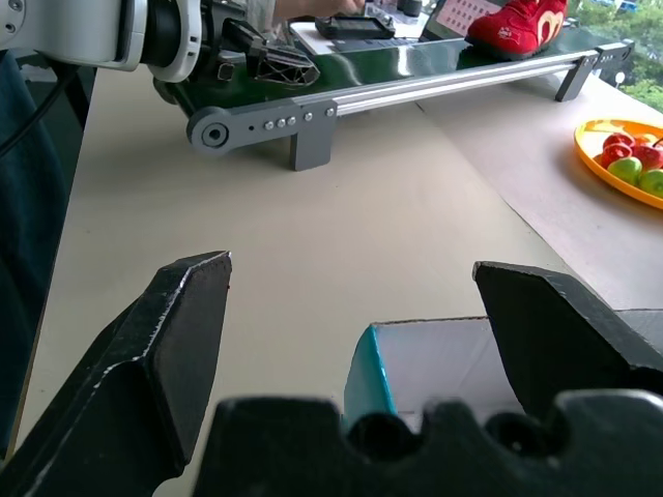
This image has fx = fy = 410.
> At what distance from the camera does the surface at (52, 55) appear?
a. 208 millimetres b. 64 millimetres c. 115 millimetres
a.
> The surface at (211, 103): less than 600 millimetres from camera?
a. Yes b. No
a.
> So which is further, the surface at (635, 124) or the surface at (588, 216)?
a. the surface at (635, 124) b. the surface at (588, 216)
a.
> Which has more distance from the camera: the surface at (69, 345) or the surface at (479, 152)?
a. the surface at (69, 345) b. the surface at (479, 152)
b.
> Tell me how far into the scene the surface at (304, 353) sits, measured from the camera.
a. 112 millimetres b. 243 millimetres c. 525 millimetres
b.
